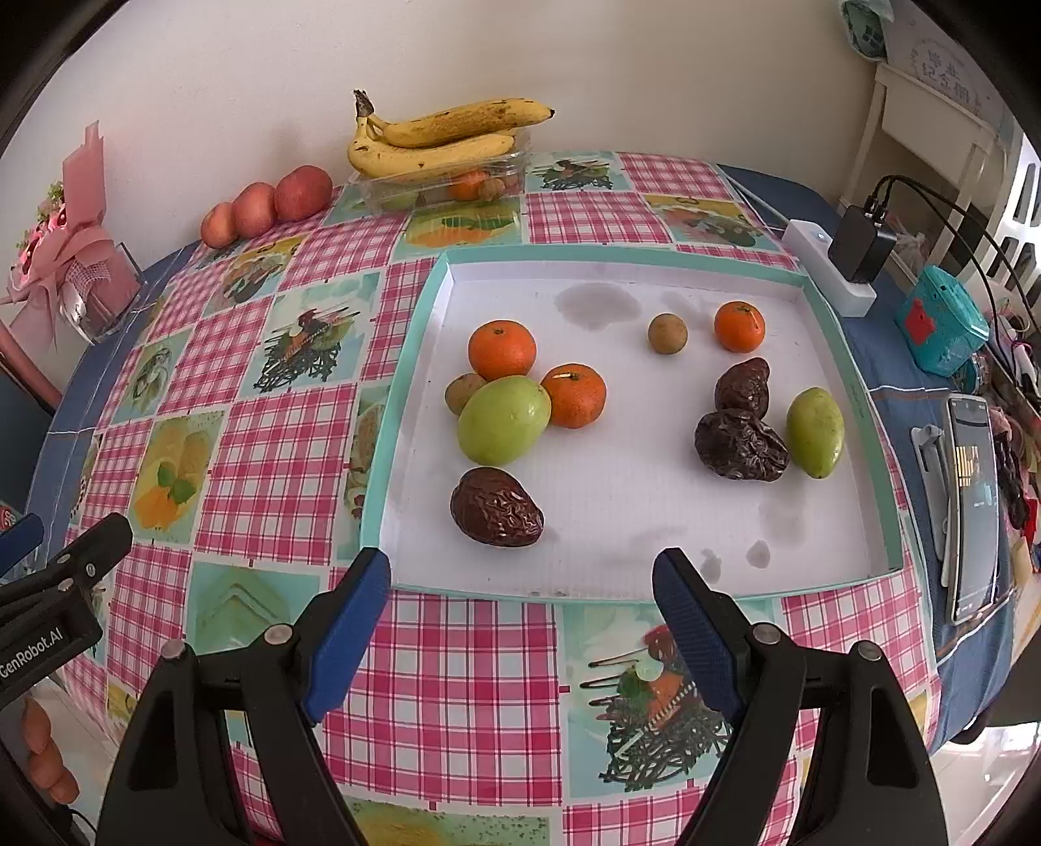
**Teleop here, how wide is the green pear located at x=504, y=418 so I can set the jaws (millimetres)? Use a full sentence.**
The green pear located at x=504, y=418 is roughly 39 millimetres across.

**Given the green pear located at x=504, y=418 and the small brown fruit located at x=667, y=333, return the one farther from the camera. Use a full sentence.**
Looking at the green pear located at x=504, y=418 and the small brown fruit located at x=667, y=333, the one further back is the small brown fruit.

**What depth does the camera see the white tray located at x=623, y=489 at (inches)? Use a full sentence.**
The white tray located at x=623, y=489 has a depth from the camera of 8.0 inches.

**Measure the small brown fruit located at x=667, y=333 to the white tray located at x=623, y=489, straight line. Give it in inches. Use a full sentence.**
Going straight from the small brown fruit located at x=667, y=333 to the white tray located at x=623, y=489 covers 4.0 inches.

